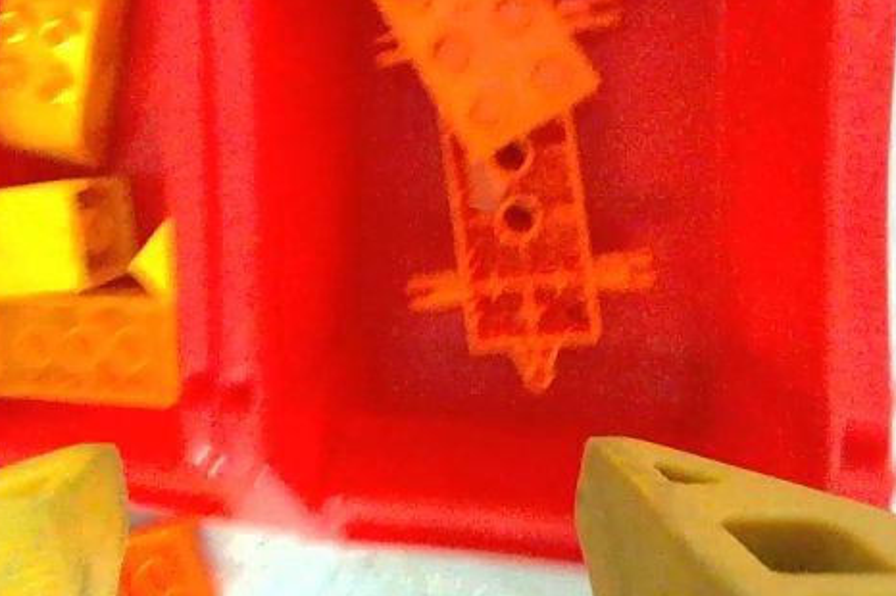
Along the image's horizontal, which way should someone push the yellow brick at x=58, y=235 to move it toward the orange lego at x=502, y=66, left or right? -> right
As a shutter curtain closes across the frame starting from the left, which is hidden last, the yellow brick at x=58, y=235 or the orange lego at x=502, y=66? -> the orange lego
